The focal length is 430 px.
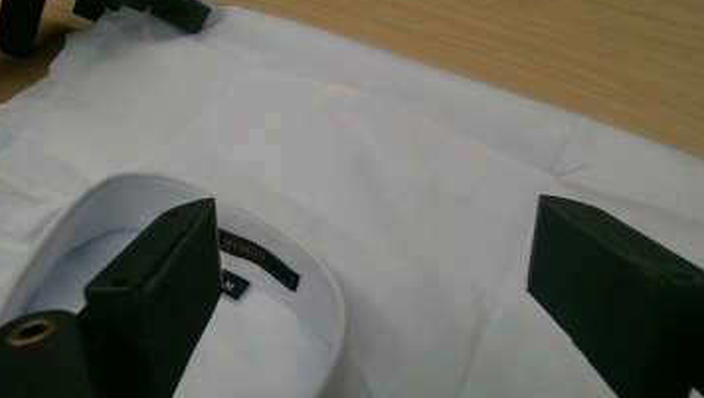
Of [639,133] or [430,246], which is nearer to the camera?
[430,246]

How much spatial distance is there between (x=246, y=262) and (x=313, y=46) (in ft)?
0.579

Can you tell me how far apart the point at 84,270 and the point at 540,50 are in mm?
328

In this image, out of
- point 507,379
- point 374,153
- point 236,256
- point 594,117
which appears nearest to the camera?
point 507,379

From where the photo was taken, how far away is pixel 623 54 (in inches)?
12.46

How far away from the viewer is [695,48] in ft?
1.050

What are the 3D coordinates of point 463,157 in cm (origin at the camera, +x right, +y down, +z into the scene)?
(6.4, -2.4, 24.8)

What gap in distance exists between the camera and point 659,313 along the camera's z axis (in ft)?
0.214

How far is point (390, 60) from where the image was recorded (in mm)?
300

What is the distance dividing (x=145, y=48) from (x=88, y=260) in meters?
0.177

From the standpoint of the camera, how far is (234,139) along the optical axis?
258 millimetres

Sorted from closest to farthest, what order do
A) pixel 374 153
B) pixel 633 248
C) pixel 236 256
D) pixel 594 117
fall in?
pixel 633 248, pixel 236 256, pixel 374 153, pixel 594 117

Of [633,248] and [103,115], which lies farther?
[103,115]

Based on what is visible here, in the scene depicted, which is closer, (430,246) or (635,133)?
(430,246)

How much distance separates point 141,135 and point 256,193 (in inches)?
3.51

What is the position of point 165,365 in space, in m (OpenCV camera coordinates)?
(-0.030, 0.027, 0.068)

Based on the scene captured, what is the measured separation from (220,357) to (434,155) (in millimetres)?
155

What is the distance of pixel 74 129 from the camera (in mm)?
264

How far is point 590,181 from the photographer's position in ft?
0.805

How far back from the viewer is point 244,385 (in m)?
0.177

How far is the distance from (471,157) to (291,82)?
12.7 centimetres

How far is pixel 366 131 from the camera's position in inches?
10.24

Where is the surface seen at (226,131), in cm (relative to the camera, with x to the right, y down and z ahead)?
(-7.8, -4.2, 26.1)
